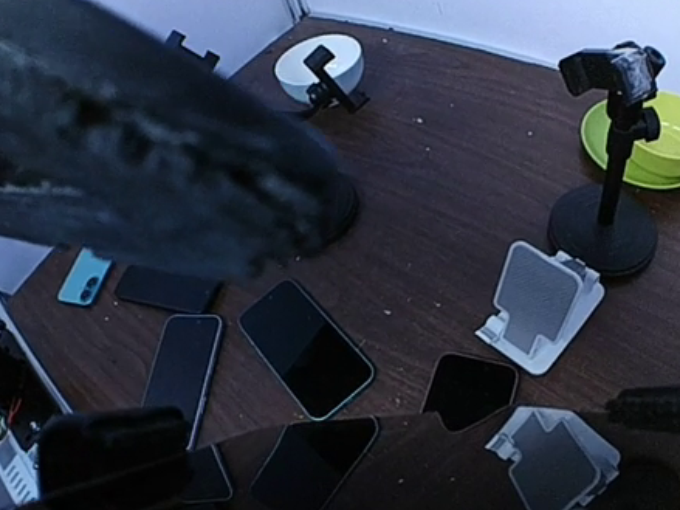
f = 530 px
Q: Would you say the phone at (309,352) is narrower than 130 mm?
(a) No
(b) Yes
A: (b)
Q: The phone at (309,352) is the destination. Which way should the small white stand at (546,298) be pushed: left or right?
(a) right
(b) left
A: (b)
